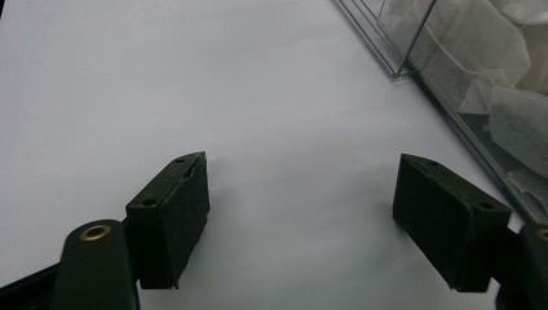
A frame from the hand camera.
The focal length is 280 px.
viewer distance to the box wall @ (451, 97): 117 millimeters
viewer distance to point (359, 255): 99 millimeters
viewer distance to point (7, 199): 111 millimeters
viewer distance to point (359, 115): 129 millimeters
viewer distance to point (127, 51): 152 millimeters
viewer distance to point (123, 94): 137 millimeters
